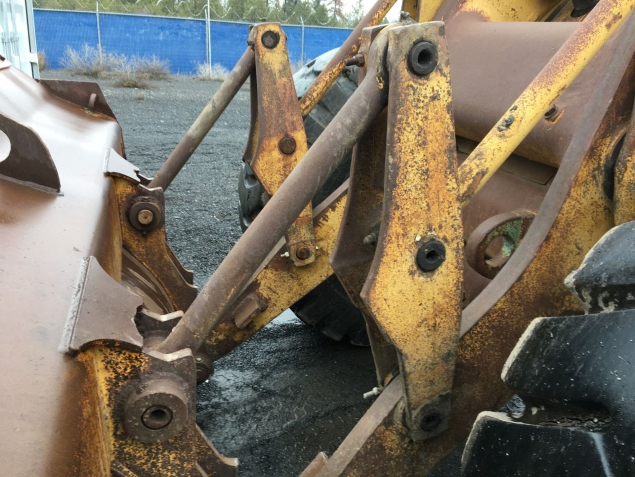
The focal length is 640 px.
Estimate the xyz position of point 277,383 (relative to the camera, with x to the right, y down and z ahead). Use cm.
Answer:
(-17, 60, 265)

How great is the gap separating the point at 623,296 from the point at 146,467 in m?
0.85

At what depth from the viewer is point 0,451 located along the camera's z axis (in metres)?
0.79

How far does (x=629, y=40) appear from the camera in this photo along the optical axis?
124cm

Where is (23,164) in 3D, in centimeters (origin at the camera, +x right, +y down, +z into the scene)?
(-70, -18, 152)

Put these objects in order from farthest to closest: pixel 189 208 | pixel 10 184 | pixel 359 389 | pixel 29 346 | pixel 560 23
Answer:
1. pixel 189 208
2. pixel 359 389
3. pixel 560 23
4. pixel 10 184
5. pixel 29 346

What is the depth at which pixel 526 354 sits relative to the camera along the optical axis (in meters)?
1.03

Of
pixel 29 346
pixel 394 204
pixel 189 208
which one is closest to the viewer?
pixel 29 346

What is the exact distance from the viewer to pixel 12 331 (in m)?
0.98

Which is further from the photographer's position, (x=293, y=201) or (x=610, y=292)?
(x=293, y=201)

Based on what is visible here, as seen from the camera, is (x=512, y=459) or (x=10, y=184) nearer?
(x=512, y=459)

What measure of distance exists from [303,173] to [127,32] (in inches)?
852

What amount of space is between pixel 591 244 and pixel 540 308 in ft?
0.54

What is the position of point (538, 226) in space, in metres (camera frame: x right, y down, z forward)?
(0.45, -0.02, 1.30)

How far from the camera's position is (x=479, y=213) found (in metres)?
1.87

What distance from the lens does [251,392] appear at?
2.58 m

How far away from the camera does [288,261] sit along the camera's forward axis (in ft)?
6.77

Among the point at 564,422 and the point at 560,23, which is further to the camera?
the point at 560,23

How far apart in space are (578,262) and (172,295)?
1390 mm

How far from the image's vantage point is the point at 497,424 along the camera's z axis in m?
1.06

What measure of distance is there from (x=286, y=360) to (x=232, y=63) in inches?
789

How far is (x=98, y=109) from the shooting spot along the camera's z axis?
2.79 meters

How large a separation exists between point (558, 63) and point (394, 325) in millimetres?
622
